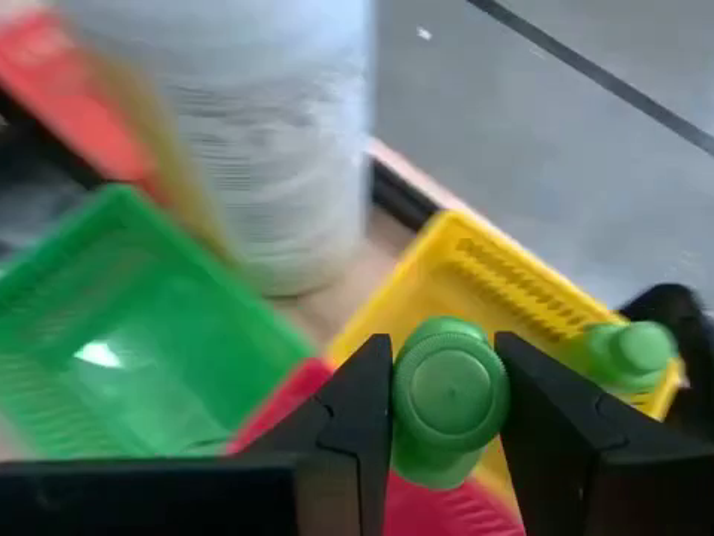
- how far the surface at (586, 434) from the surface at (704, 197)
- Around 66.7 in, point to point.
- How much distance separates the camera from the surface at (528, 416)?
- The depth is 3.0 in.
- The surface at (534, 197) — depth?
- I'd say 53.5 in.
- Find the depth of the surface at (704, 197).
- Maybe 54.3 in.
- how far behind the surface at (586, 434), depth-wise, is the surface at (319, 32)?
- The gap is 3.6 in.
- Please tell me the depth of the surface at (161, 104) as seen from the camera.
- I'd say 6.3 in.
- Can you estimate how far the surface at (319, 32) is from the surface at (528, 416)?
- Roughly 5.0 in.
